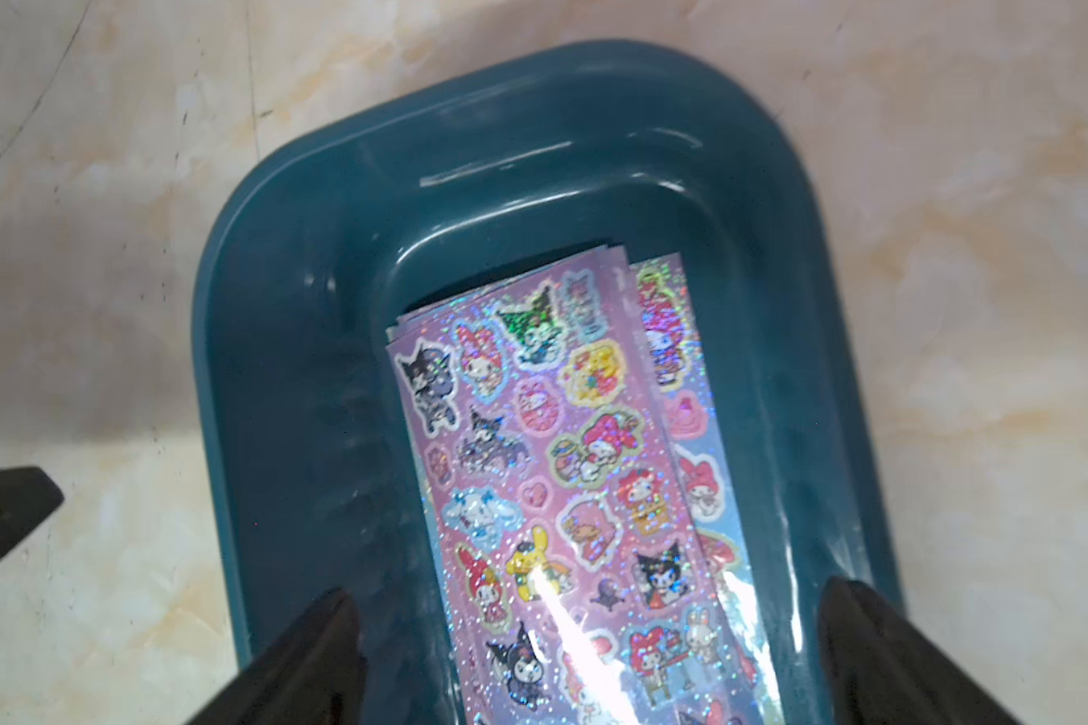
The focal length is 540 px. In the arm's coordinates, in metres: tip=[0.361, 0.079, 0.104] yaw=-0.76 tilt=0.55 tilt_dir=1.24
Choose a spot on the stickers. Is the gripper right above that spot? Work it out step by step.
Stickers: at (577, 494)
Where the gripper would land: (658, 485)
Offset right in the image ≈ -0.026 m
Offset up in the image ≈ -0.004 m
Image right, in the arm's axes = (cos(yaw), sin(yaw)) = (cos(-0.76), sin(-0.76)) = (0.725, -0.689)
Image up, in the arm's axes = (-sin(yaw), cos(yaw)) = (0.689, 0.725)
Move = offset right · image right + offset up · image up = -0.026 · (0.725, -0.689) + (-0.004) · (0.689, 0.725) = (-0.022, 0.015) m
New position = tip + move = (0.361, 0.079) + (-0.022, 0.015) = (0.339, 0.094) m
Distance to move = √((-0.022)² + 0.015²) = 0.027 m
Lined up (within 0.02 m)? 0.027 ≥ 0.02, so no
